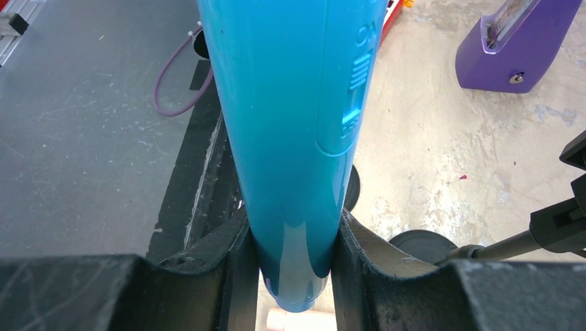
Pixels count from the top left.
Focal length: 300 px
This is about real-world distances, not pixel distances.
The distance separating pixel 171,166 and pixel 293,145 is roughly 16.3 inches.
Measured point to point, pixel 360,98 and pixel 502,201 are 16.4 inches apart.
Comparing pixel 171,166 with pixel 360,98, the object at greater depth is pixel 171,166.
Relative to the camera, pixel 16,69 sits at a depth of 21.6 inches.
In terms of distance to the camera, between pixel 293,145 and pixel 502,201 the larger belongs to pixel 502,201.
